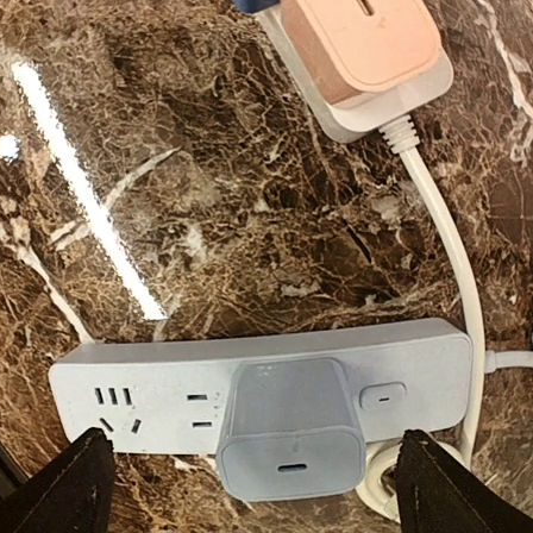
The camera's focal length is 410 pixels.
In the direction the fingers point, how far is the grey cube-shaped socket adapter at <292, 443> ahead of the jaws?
0.3 inches
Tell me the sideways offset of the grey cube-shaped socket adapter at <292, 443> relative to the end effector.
right 0.4 inches
